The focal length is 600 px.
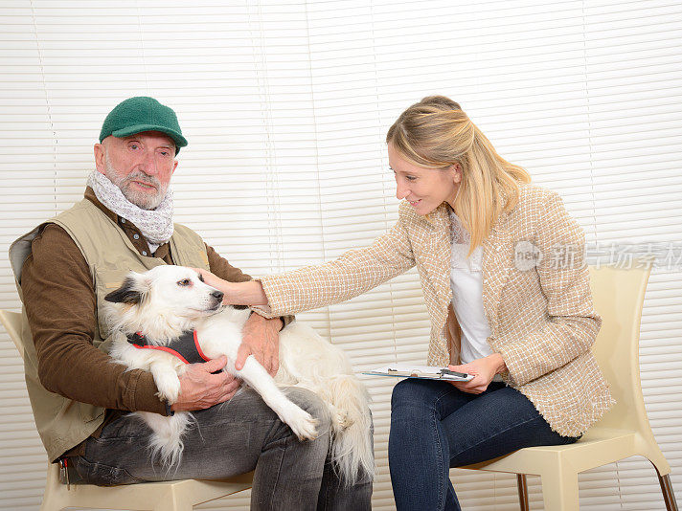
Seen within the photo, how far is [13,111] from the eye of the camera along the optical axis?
8.08 feet

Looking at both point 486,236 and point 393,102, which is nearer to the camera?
point 486,236

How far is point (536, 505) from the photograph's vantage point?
2.58 m

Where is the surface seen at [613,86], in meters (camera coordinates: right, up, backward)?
(1.14, 0.71, -2.51)

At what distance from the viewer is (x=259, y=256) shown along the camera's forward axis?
2601mm

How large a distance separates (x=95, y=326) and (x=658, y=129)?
228 cm

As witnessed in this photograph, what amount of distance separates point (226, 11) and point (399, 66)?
2.53 ft

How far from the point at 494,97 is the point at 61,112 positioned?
5.90 feet

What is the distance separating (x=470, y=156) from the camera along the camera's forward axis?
5.67 ft

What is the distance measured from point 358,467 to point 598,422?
79 centimetres

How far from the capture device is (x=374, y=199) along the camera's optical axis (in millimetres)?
2585

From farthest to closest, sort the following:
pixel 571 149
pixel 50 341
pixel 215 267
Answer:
pixel 571 149 > pixel 215 267 > pixel 50 341

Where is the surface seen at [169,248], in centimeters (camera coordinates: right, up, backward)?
(-57, 2, -200)

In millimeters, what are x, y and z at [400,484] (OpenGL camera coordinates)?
(150, -575, -1513)

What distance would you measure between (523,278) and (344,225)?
1.03m

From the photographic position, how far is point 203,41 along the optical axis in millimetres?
2556

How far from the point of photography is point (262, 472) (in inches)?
60.7

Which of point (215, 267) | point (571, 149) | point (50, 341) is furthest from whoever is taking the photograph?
point (571, 149)

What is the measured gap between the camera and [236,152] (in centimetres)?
258

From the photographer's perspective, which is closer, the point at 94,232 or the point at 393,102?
the point at 94,232

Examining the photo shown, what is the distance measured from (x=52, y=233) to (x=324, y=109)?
1.30m

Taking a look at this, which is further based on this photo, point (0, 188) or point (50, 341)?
point (0, 188)

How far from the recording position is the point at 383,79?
2567mm
